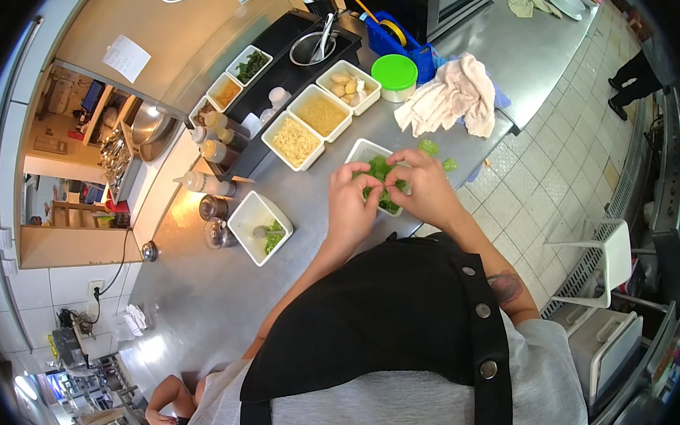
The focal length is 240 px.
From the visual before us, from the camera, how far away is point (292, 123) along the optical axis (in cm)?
53.3

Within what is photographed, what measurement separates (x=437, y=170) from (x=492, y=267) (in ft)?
0.53

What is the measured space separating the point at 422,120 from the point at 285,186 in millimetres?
353

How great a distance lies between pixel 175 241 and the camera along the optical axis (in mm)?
703

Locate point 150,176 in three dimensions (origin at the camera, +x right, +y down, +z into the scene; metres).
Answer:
(-0.805, -0.167, 0.785)

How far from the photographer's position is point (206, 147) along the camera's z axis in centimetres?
46.7

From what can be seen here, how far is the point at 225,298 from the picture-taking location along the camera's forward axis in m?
0.62

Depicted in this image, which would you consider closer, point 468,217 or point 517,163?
point 468,217

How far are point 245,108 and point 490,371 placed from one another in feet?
2.58

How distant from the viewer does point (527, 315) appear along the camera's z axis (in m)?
0.26

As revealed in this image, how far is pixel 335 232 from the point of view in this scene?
33.8 centimetres

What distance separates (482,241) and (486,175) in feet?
3.79

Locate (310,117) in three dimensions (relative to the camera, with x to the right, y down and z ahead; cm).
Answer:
(-6.8, -22.3, 53.1)

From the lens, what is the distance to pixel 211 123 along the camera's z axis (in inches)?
18.73

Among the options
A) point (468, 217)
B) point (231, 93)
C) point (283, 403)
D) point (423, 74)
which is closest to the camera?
point (283, 403)

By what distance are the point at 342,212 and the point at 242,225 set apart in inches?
13.23

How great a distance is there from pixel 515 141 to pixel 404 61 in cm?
124.7

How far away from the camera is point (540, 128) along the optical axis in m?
1.11

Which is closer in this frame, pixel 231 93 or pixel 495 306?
pixel 495 306

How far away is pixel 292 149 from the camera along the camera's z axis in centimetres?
54.5

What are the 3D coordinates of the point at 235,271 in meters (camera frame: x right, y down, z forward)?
(-0.295, 0.165, 0.619)

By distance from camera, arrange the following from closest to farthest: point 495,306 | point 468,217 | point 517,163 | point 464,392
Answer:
point 464,392
point 495,306
point 468,217
point 517,163

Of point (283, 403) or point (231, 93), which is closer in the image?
point (283, 403)
